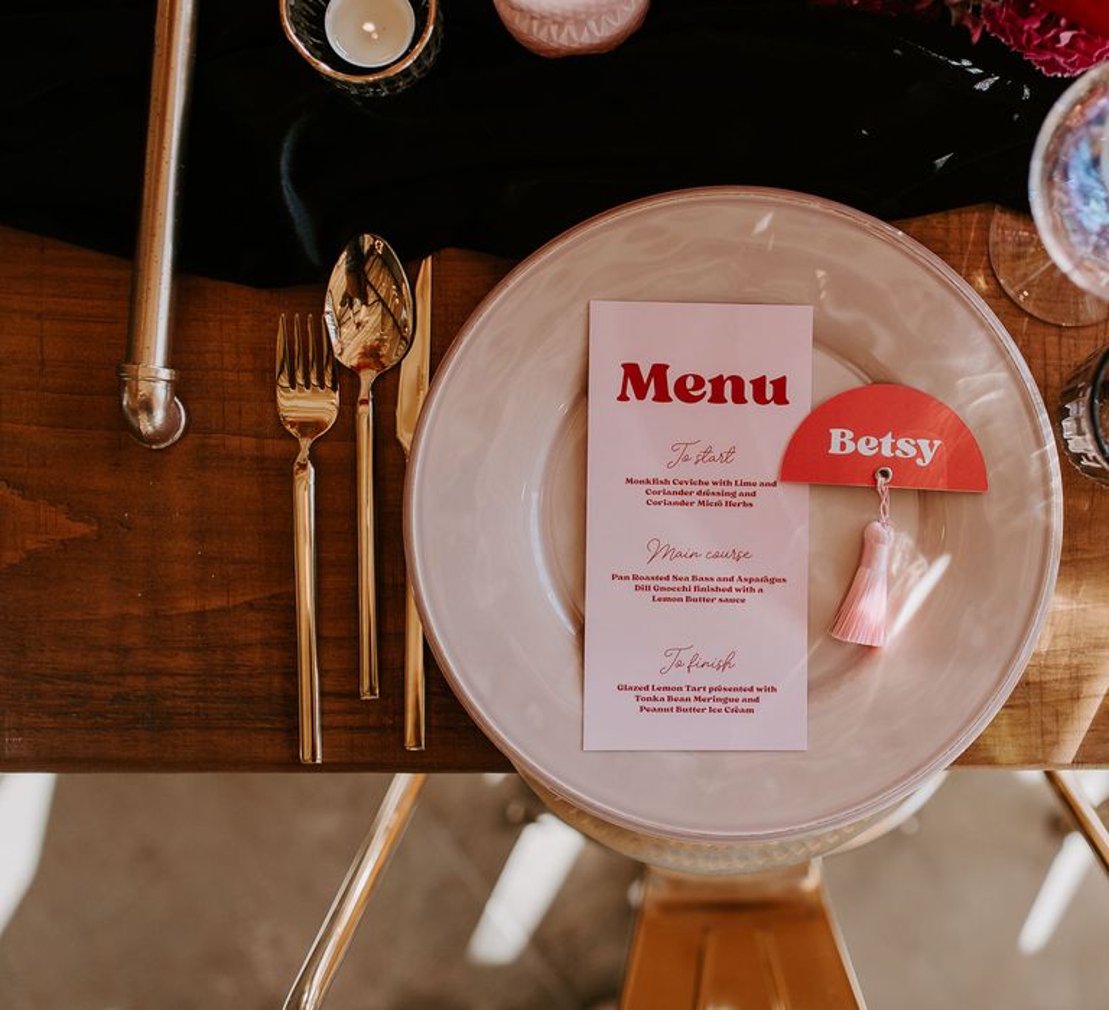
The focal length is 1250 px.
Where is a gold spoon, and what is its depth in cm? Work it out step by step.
Position in the image: (367, 351)
Edges: (367, 234), (367, 697)
Apparent size = 697 - 234 = 463 px
True size: about 22.5 cm
Distance = focal length * true size / apparent size = 1250 * 22.5 / 463 = 60.7 cm
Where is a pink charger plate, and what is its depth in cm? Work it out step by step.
Position in the image: (539, 511)
Edges: (418, 442), (1053, 586)
Apparent size = sqrt((1053 - 418)^2 + (586 - 442)^2) = 651 px
True size: about 29.6 cm
Distance = focal length * true size / apparent size = 1250 * 29.6 / 651 = 56.8 cm
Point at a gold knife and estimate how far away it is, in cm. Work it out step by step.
Position in the image: (406, 430)
Edges: (410, 746), (428, 257)
Apparent size = sqrt((428 - 410)^2 + (746 - 257)^2) = 489 px
True size: about 23.7 cm
Distance = focal length * true size / apparent size = 1250 * 23.7 / 489 = 60.6 cm
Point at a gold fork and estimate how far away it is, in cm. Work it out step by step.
Position in the image: (303, 423)
Edges: (295, 315), (308, 761)
Apparent size = sqrt((308 - 295)^2 + (761 - 315)^2) = 446 px
True size: about 21.7 cm
Distance = focal length * true size / apparent size = 1250 * 21.7 / 446 = 60.8 cm
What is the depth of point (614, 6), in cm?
58.3
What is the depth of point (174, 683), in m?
0.612
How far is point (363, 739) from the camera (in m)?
0.607
